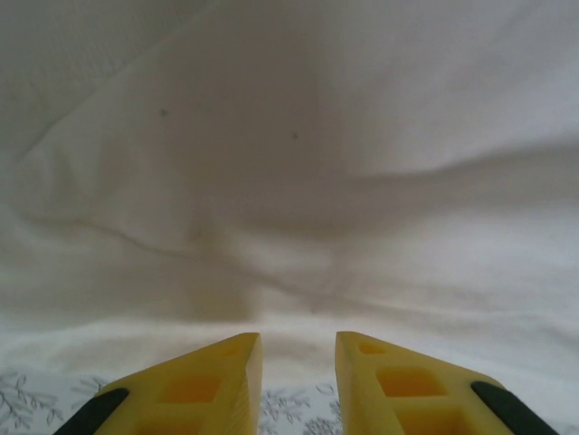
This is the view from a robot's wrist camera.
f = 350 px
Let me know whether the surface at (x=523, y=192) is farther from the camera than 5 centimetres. Yes.
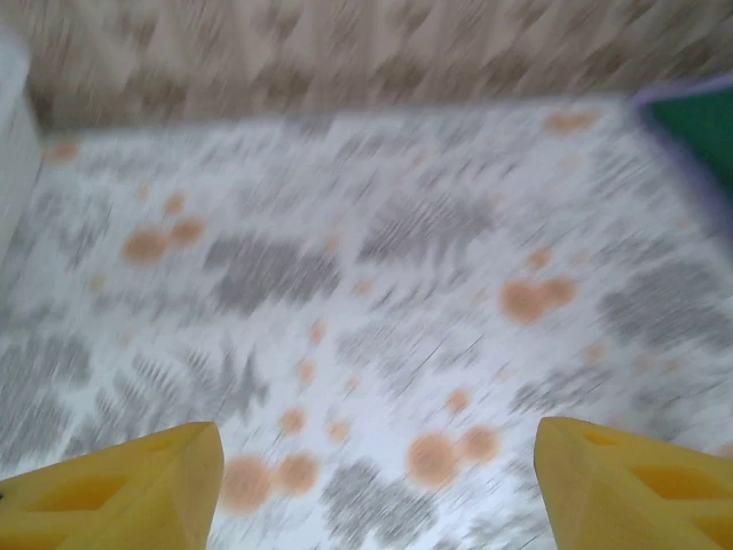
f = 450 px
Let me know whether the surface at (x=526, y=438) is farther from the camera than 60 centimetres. No.
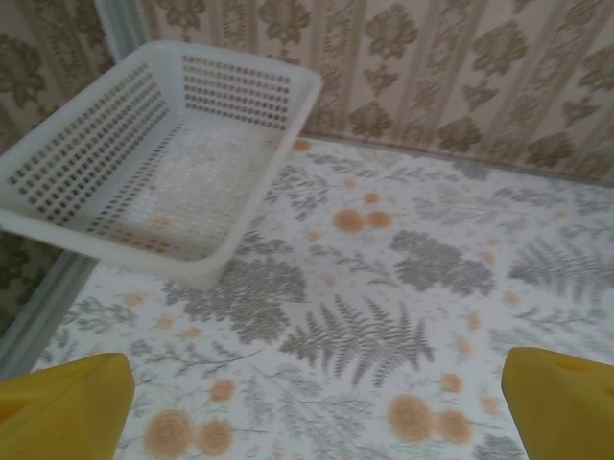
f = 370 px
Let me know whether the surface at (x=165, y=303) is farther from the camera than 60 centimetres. No.
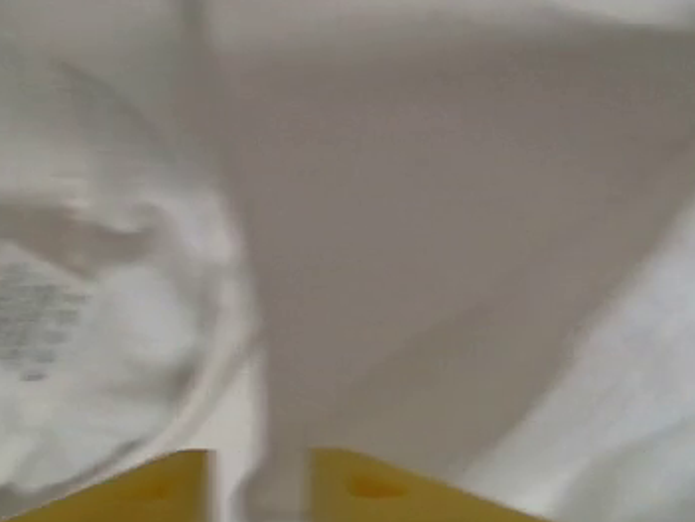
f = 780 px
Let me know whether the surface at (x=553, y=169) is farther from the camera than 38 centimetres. No.
